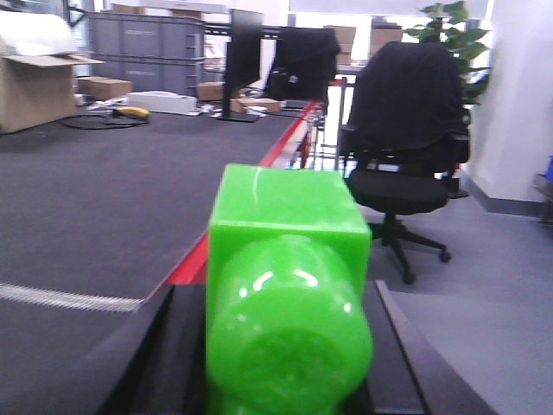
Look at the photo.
**How far away does the conveyor seen at (x=86, y=189) sit from the point where this was shot, in metres?**
about 1.00 m

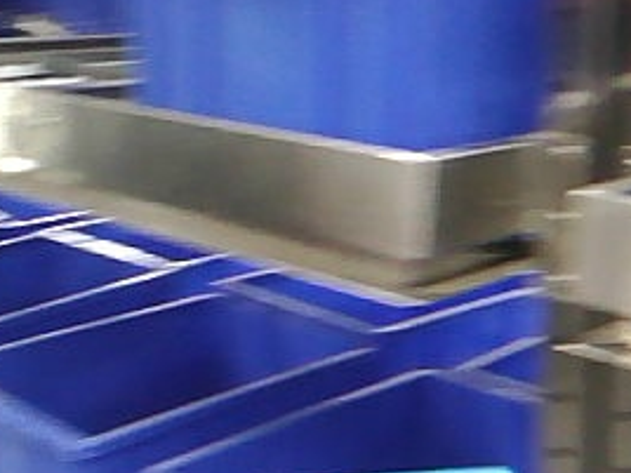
**How far away does the spot at (x=283, y=191) sit from the point where this was shot, in metres?**
about 0.86 m

